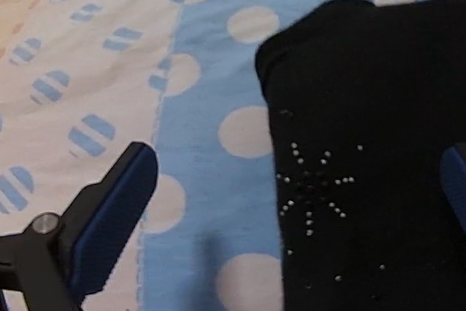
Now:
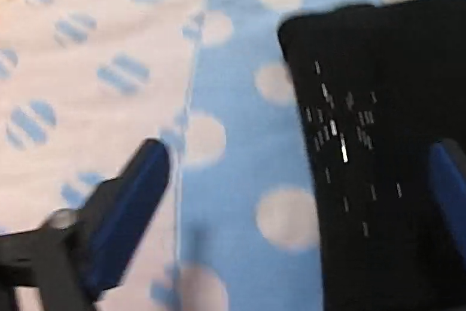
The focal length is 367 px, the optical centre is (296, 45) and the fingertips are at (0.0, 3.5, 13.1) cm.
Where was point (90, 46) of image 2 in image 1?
[63, 105]
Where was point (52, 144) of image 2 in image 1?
[30, 209]
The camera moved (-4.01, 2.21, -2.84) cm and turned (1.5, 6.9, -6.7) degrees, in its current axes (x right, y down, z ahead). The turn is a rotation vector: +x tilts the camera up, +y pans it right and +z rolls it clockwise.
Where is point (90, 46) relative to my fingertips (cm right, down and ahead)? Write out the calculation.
Same point in image 1: (63, 105)
Lens distortion: too large to triangulate
Depth ≈ 19.5 cm
Right of the camera ≈ -12.4 cm
Down from the camera ≈ 0.1 cm
From the fingertips = (right, down, depth) − fingertips = (-12.4, 0.1, 19.5) − (0.0, 3.5, 13.1) = (-12.4, -3.4, 6.4) cm
Between the fingers? no
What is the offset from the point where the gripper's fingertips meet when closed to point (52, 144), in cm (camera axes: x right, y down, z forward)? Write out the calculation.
Same point in image 1: (30, 209)
Lens distortion: too large to triangulate
Depth ≈ 14.5 cm
Right of the camera ≈ -11.9 cm
Down from the camera ≈ 4.8 cm
From the fingertips = (right, down, depth) − fingertips = (-11.9, 4.8, 14.5) − (0.0, 3.5, 13.1) = (-11.9, 1.3, 1.4) cm
Between the fingers? no
